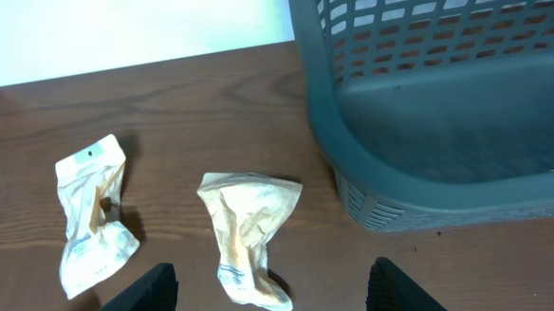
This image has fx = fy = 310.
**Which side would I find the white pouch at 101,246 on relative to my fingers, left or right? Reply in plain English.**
Hmm, left.

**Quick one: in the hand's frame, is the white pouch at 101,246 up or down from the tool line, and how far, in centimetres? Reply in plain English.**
Shift 19.9 centimetres down.

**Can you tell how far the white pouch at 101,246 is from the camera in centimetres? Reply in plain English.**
Looks like 41.1 centimetres.

